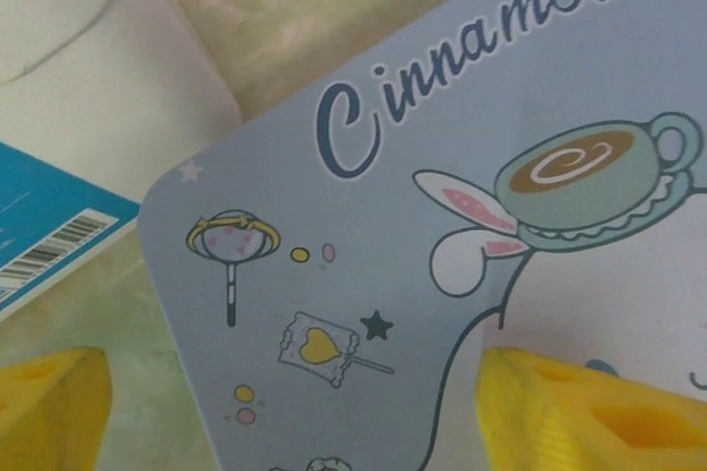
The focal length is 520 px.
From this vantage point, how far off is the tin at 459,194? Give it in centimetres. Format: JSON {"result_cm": 10.4}
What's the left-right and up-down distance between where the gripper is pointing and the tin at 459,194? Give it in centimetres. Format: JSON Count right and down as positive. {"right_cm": 3.3, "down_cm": -1.9}
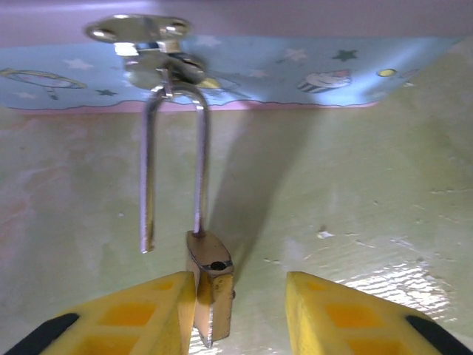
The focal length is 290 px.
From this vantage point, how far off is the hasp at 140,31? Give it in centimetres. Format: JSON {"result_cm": 6.3}
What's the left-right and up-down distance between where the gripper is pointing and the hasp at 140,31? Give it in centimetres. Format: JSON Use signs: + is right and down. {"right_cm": -2.2, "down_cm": -7.0}
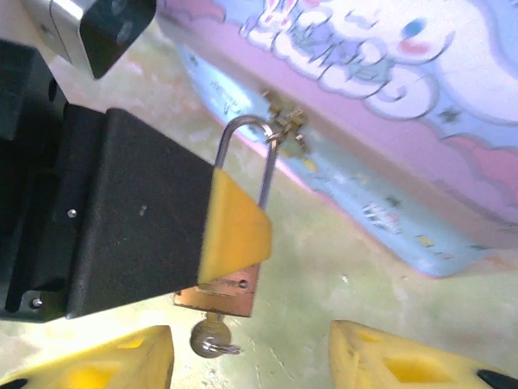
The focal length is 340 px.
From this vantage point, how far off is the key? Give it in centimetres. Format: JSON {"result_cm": 13.0}
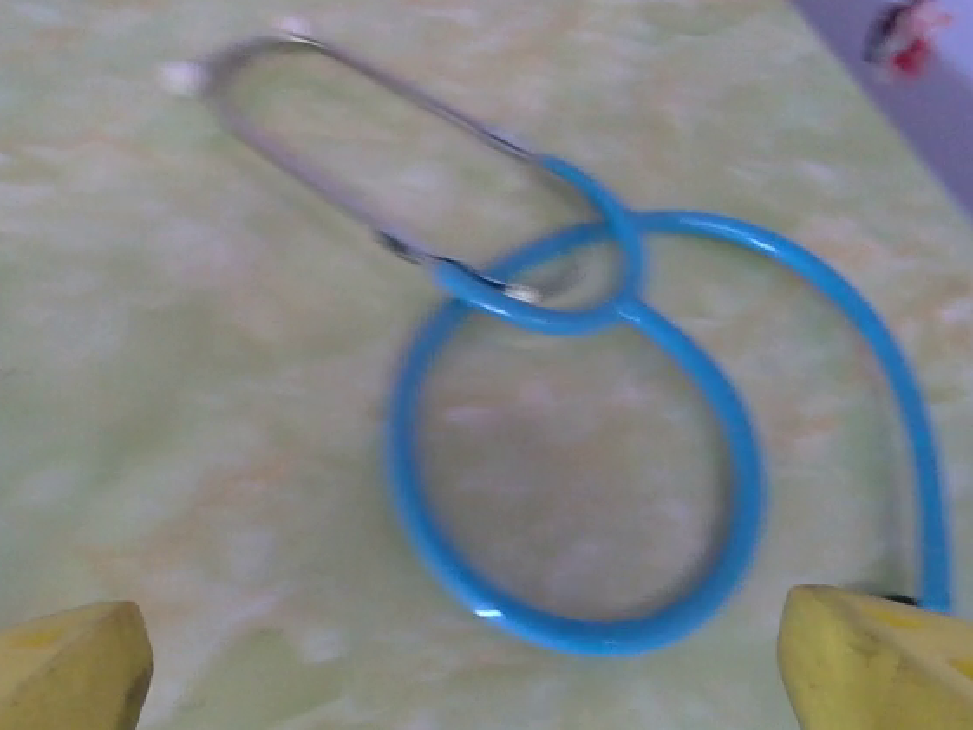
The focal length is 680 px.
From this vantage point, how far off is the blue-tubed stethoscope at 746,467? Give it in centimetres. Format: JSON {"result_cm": 19.4}
